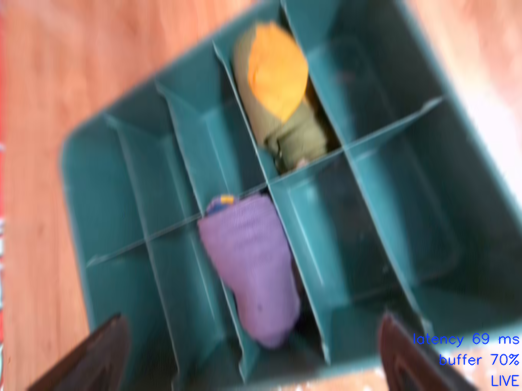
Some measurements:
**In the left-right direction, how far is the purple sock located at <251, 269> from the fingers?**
0.2 cm to the right

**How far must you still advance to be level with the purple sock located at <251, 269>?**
6.7 cm

